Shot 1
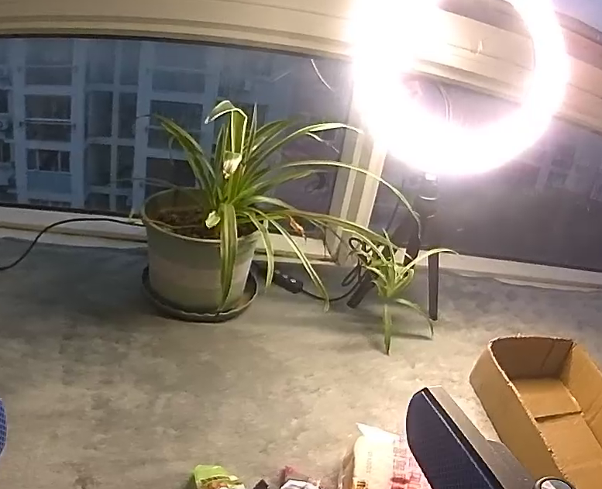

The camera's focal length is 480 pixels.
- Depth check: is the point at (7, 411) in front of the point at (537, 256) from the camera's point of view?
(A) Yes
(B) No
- (A)
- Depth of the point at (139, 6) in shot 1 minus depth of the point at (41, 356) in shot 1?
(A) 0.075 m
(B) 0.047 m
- (A)
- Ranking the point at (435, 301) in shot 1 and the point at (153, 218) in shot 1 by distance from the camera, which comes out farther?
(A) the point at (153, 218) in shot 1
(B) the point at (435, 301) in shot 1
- (B)
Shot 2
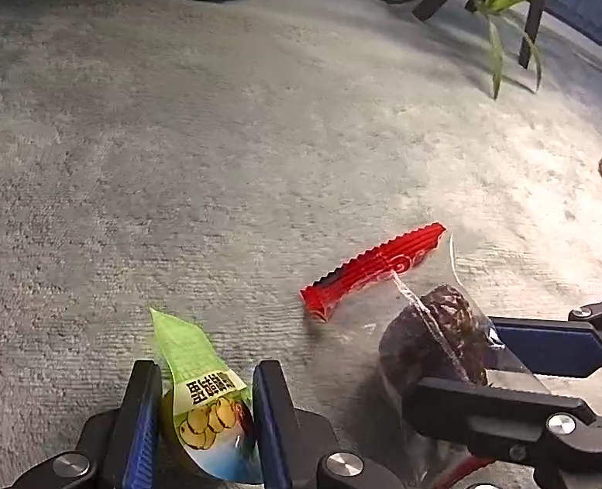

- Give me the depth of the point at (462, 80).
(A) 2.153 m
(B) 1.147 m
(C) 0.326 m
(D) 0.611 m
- (C)
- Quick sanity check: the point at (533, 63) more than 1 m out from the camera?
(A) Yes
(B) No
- (B)
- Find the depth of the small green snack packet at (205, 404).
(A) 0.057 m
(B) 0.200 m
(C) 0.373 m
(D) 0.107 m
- (D)
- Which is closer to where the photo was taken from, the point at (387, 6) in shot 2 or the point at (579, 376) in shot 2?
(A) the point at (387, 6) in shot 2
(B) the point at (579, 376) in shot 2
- (B)
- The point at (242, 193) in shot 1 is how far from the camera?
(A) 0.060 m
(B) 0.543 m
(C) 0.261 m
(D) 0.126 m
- (B)
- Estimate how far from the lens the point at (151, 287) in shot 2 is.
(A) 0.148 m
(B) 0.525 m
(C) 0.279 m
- (A)
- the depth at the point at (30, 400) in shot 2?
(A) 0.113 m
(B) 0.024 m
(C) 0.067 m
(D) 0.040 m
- (A)
